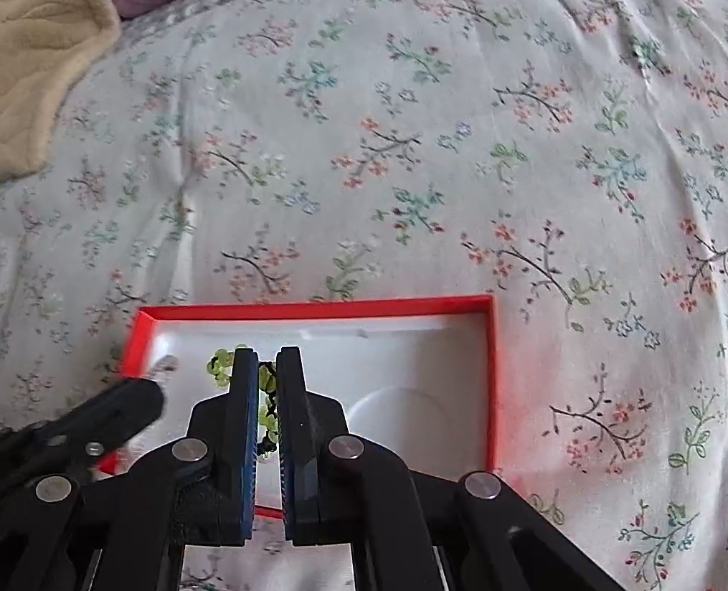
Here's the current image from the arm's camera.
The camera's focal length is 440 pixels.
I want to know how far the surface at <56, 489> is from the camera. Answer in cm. 5.7 cm.
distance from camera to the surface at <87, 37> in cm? 43.1 cm.
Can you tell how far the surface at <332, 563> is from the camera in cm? 19.0 cm.
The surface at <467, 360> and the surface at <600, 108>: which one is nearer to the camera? The surface at <467, 360>.
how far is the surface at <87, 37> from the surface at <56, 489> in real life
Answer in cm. 61.7 cm.
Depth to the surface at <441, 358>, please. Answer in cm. 18.6 cm.
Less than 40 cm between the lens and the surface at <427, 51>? Yes.
